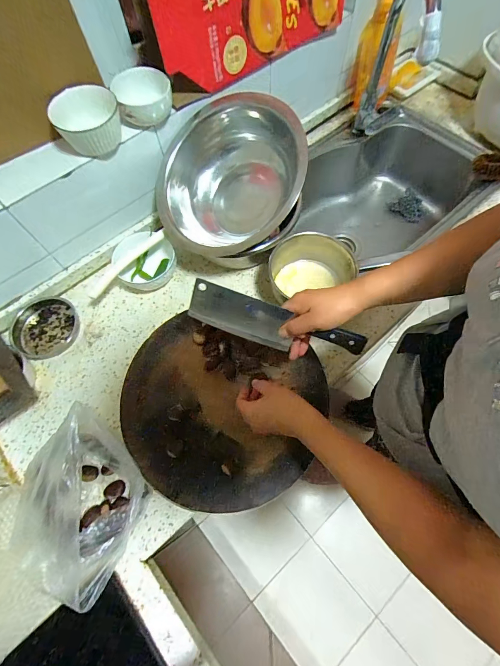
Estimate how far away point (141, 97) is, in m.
0.56
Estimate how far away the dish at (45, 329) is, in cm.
65.9
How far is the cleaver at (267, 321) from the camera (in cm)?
49.2
